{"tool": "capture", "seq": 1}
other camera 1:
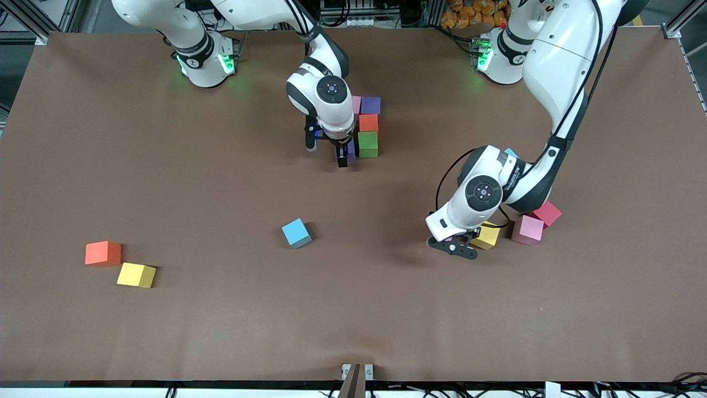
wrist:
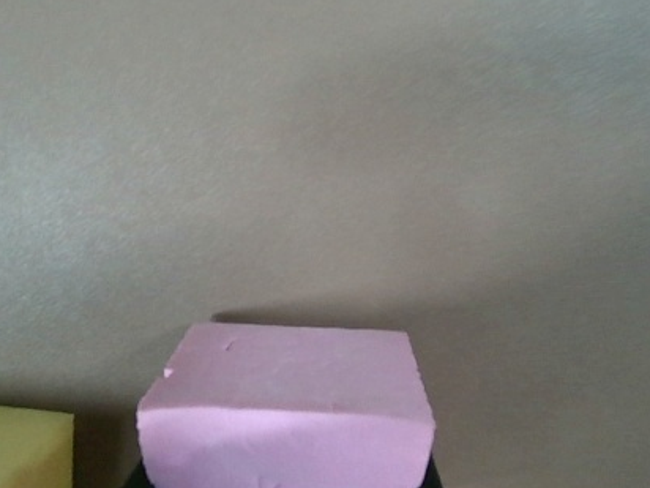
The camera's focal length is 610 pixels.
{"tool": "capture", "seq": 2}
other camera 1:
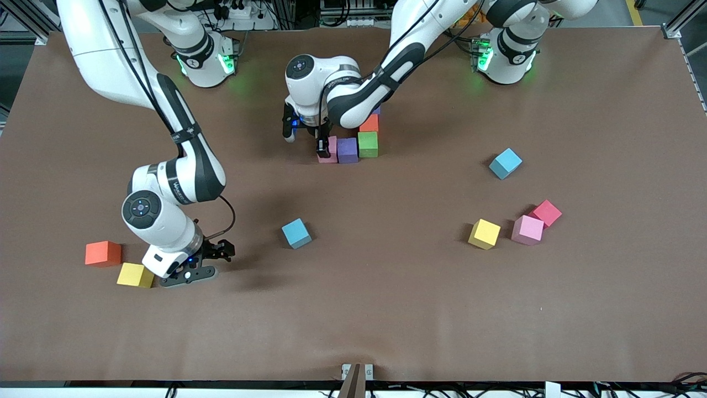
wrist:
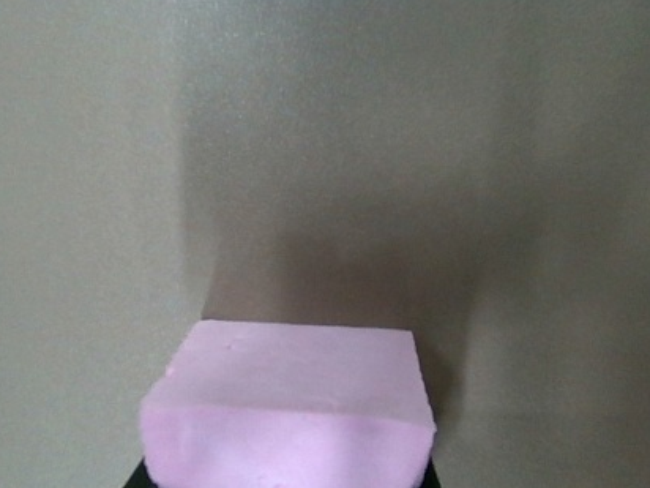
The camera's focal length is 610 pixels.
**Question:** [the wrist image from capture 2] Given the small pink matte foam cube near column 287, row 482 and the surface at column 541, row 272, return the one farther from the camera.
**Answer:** The surface at column 541, row 272

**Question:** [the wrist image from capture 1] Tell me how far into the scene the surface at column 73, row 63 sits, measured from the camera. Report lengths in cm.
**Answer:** Around 18.0 cm

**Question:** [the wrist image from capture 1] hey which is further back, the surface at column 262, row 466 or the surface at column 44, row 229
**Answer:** The surface at column 44, row 229

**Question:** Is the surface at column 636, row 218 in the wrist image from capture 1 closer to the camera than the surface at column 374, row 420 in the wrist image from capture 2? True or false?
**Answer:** False

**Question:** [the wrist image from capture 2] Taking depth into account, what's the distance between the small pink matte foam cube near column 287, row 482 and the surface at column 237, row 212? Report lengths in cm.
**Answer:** Around 7.8 cm

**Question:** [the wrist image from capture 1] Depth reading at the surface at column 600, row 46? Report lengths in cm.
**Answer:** Around 17.6 cm

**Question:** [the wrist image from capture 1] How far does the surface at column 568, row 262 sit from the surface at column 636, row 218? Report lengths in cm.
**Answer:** Around 2.4 cm

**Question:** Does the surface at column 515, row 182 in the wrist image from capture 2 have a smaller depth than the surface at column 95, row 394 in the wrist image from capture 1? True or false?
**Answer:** True

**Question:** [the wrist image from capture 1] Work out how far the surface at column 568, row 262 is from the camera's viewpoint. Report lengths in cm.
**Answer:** Around 18.6 cm

